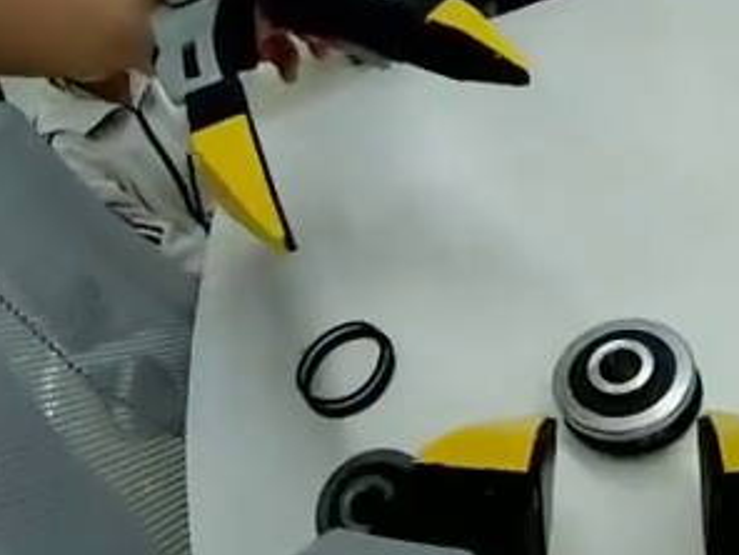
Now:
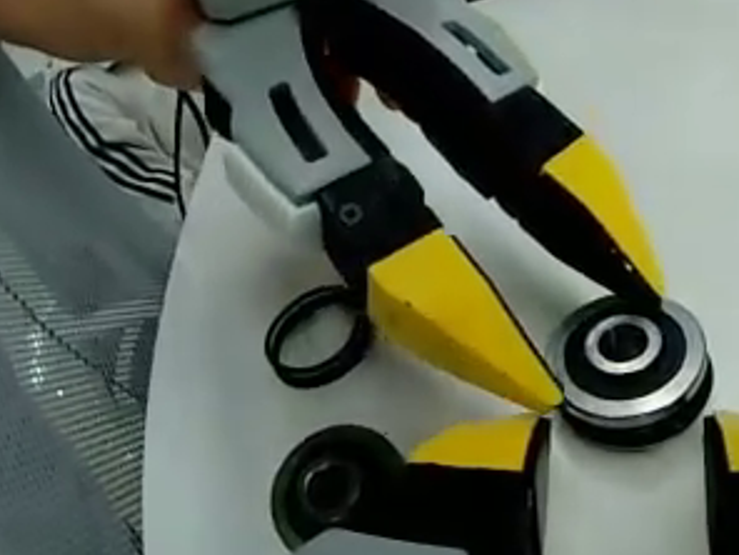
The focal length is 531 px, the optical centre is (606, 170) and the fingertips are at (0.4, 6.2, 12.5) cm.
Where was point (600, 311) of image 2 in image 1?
[600, 336]
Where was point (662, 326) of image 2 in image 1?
[655, 349]
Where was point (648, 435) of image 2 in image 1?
[645, 446]
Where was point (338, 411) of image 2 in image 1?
[371, 436]
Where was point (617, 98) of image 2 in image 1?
[611, 121]
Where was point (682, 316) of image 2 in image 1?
[673, 339]
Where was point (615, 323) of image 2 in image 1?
[613, 348]
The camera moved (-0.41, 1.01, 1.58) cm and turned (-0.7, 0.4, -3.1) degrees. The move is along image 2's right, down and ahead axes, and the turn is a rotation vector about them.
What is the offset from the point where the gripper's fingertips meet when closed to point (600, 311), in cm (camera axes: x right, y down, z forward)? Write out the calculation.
Same point in image 1: (600, 336)
Lens distortion: too large to triangulate
Depth by eye ~ 14.0 cm
Right of the camera = (x - centre x) * depth / focal length = (600 - 606) * 14.0 / 531 = -0.2 cm
Down from the camera = (y - centre y) * depth / focal length = (311 - 170) * 14.0 / 531 = 3.7 cm
Offset = (right, down, depth) - fingertips = (-0.2, 3.7, 14.0) - (0.4, 6.2, 12.5) = (-0.6, -2.5, 1.5) cm
Between the fingers? no
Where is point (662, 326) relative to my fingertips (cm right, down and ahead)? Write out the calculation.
Same point in image 1: (655, 349)
Lens distortion: small
Without the rotation = (655, 349) rotated by (0.7, -0.4, 3.1) degrees = (642, 344)
Disparity in x = 642 - 662 = -20 px
Pixels from centre = 642 - 606 = 36 px
Depth = (focal length * move right - pixels from centre * move ahead) / disparity = (531 * (-0.41) - 36 * 1.58) / (-20) = (-217.71 - 56.88) / (-20) = -274.59 / (-20) = 13.7 cm
Right of the camera ~ 1.5 cm
Down from the camera ~ 4.2 cm
Offset = (right, down, depth) - fingertips = (1.5, 4.2, 13.7) - (0.4, 6.2, 12.5) = (1.1, -2.0, 1.2) cm
Between the fingers? no
